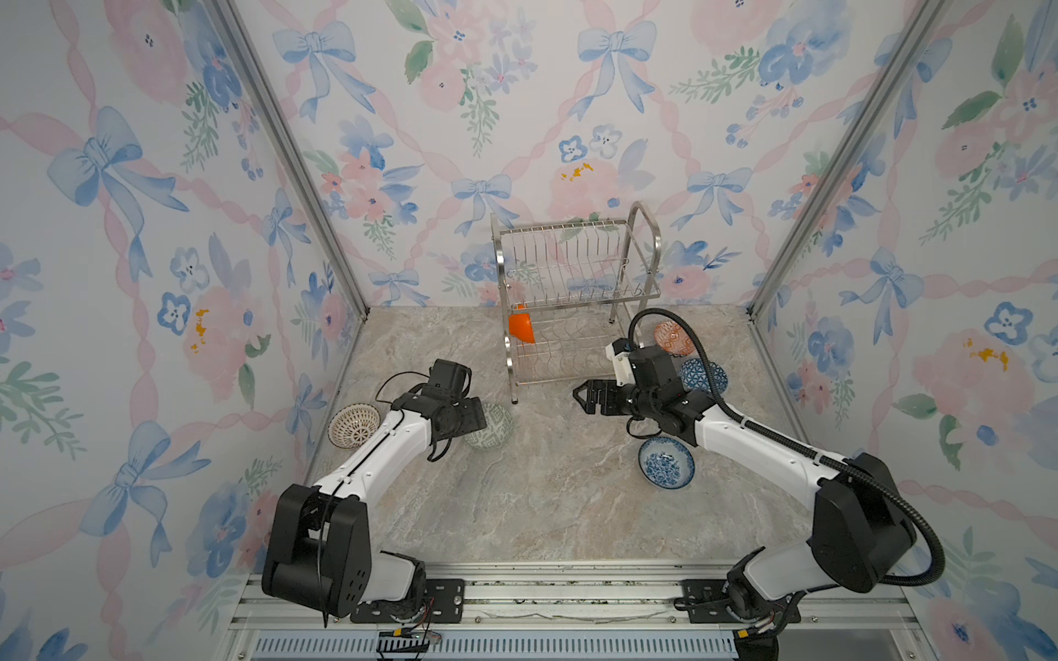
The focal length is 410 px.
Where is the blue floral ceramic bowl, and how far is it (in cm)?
(665, 462), 91.5 cm
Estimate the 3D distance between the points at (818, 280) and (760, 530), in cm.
61.8
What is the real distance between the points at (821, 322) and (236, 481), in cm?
128.5
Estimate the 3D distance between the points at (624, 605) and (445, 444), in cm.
49.3
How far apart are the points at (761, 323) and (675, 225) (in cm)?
44.9
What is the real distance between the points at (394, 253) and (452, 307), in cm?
22.1
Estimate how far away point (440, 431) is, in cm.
63.7
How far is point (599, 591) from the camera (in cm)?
77.4
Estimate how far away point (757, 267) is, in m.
1.142
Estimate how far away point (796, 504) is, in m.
0.875
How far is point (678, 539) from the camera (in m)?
0.829
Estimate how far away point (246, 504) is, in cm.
76.8
